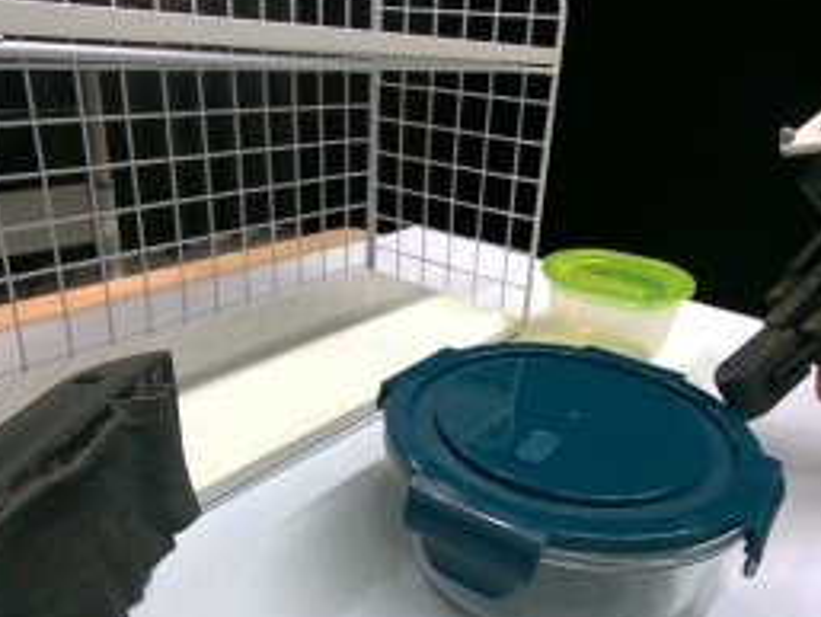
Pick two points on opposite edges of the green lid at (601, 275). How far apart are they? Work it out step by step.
True size ≈ 10.0 cm
Opposite edges: (543, 264), (691, 293)
Apparent size = √((691 - 543)² + (293 - 264)²) = 151 px
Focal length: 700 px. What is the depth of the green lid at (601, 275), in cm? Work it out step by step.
Depth = focal length × true size / apparent size = 700 × 10.0 / 151 = 46.4 cm
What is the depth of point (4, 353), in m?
0.417
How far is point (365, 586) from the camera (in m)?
0.278
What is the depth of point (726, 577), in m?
0.298
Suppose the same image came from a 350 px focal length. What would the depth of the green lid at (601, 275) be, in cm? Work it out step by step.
Depth = focal length × true size / apparent size = 350 × 10.0 / 151 = 23.2 cm
